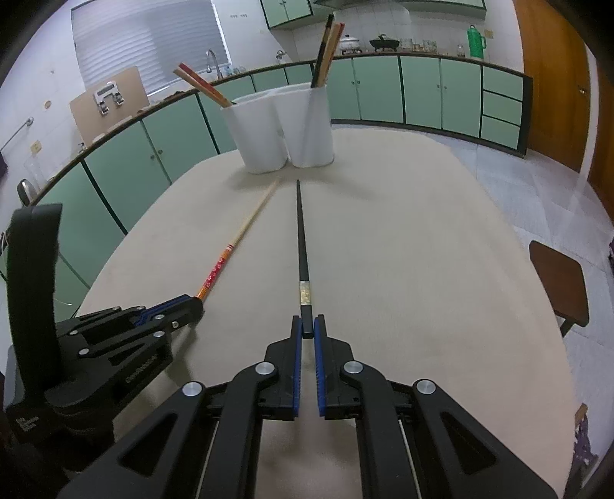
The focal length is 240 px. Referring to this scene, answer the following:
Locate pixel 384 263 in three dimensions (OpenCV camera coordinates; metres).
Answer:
(0.058, 0.002, 0.172)

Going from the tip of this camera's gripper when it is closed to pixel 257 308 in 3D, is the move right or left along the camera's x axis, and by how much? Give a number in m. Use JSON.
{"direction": "left", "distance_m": 0.037}

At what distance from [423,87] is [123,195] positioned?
235.5 cm

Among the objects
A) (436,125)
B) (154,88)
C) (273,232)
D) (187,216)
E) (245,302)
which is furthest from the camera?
(436,125)

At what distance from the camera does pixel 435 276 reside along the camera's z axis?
0.503 ft

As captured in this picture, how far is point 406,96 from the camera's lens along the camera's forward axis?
5.122 ft

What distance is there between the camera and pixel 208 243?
0.780 feet

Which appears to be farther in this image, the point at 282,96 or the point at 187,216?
the point at 187,216

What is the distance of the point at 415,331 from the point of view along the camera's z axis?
0.130m

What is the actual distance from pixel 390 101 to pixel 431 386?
7.643 ft

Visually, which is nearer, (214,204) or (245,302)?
(245,302)

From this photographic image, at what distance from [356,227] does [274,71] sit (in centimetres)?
207.3

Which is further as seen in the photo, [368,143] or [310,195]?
[368,143]

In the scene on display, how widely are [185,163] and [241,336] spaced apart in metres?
1.552

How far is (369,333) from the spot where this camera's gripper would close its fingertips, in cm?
3.9

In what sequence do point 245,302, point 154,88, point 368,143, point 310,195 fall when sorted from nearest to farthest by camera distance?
point 245,302, point 310,195, point 368,143, point 154,88

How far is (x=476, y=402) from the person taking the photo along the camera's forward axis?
3.46 inches

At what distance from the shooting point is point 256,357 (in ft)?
0.457

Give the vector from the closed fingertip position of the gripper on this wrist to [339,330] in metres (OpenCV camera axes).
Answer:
(0.019, 0.007, 0.013)

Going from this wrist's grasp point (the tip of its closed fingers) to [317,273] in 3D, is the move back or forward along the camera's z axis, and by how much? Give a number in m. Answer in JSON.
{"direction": "forward", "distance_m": 0.050}

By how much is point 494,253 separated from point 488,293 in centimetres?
4.4

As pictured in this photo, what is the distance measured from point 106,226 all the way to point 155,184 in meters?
0.415

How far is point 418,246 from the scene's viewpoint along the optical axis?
0.176 meters

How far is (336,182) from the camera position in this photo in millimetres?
271

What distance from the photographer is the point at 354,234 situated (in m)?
0.201

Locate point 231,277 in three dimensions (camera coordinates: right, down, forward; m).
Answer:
(-0.065, 0.014, 0.194)

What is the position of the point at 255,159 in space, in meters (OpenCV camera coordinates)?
(-0.076, -0.148, 0.316)
